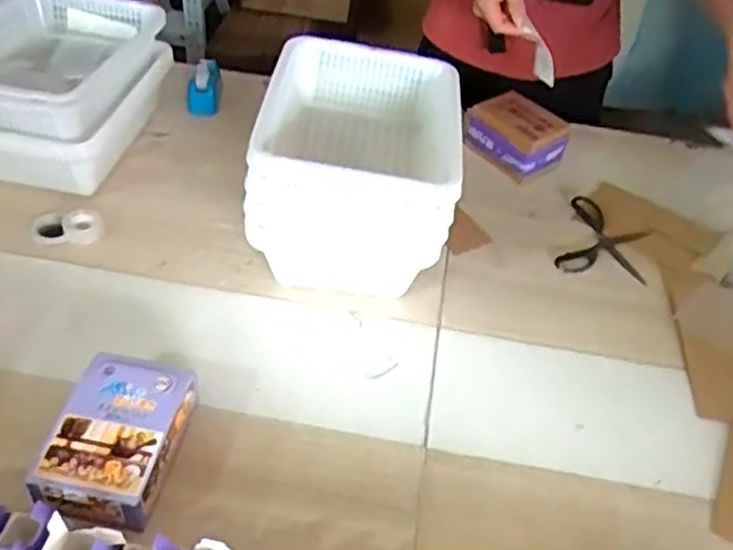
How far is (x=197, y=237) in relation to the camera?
1129 mm

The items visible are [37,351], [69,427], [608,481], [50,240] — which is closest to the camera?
[69,427]

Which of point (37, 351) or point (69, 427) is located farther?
point (37, 351)

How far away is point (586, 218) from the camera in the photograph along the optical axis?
49.53 inches

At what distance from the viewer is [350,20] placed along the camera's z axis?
92.75 inches

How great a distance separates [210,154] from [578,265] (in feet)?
2.141

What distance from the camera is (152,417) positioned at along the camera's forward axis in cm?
81.2

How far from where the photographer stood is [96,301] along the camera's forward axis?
1007 millimetres

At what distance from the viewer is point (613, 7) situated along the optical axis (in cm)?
144.9

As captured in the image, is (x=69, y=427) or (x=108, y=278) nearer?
(x=69, y=427)

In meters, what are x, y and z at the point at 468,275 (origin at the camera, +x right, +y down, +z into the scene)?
(0.158, 0.001, 1.122)

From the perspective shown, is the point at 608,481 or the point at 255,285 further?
the point at 255,285

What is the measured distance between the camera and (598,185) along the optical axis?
1353 millimetres

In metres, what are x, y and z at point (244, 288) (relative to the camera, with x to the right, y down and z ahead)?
(-0.178, 0.019, 1.059)

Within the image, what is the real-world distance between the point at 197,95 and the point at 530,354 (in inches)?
31.93

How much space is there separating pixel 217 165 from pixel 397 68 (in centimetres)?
36.4

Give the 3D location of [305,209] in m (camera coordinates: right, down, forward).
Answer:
(-0.079, -0.085, 0.942)

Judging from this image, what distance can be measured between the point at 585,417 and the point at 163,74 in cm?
94.6

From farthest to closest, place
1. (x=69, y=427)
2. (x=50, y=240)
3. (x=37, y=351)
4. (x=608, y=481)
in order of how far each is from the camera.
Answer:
(x=50, y=240) > (x=37, y=351) > (x=608, y=481) > (x=69, y=427)

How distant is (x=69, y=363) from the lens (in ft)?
3.215

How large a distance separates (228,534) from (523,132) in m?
0.842

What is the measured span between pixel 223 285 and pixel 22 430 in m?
0.328

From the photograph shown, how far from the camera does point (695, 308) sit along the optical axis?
109.8 centimetres
